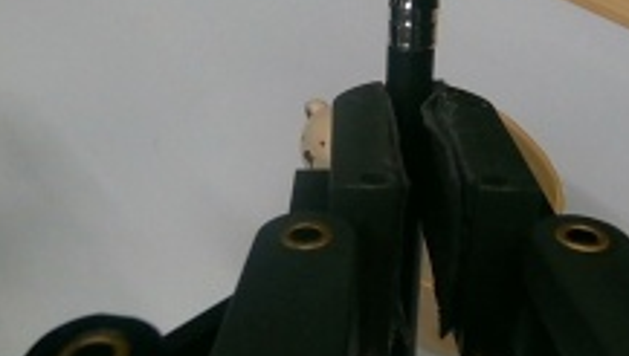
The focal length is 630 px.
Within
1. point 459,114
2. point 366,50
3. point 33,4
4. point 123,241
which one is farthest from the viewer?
point 33,4

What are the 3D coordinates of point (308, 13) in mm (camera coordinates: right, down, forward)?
(-3, -100, 372)

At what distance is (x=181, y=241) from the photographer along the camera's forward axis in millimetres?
307

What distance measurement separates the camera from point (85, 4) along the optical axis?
1.373ft

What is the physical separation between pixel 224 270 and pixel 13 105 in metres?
0.184

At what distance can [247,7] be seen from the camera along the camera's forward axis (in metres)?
0.386

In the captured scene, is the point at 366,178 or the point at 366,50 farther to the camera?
the point at 366,50

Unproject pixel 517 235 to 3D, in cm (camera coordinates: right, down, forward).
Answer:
(2.5, 0.7, 7.7)

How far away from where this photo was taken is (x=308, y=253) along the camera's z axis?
72 mm

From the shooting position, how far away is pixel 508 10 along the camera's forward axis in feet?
1.115

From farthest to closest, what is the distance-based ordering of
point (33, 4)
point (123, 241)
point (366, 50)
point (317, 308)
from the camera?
1. point (33, 4)
2. point (366, 50)
3. point (123, 241)
4. point (317, 308)

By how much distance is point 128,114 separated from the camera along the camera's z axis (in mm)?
358

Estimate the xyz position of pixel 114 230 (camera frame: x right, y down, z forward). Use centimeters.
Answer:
(-9.8, 2.5, 32.0)

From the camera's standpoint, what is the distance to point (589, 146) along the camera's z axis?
0.941ft

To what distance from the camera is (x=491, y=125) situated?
92mm

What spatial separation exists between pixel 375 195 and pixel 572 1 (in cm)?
33.4

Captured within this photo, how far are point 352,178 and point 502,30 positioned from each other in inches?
11.11

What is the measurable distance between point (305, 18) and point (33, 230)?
18.7cm

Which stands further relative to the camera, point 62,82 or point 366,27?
point 62,82

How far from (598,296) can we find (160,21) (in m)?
0.371

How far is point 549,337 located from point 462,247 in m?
0.014

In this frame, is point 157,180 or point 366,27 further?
point 366,27

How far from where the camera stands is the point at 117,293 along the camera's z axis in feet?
0.987
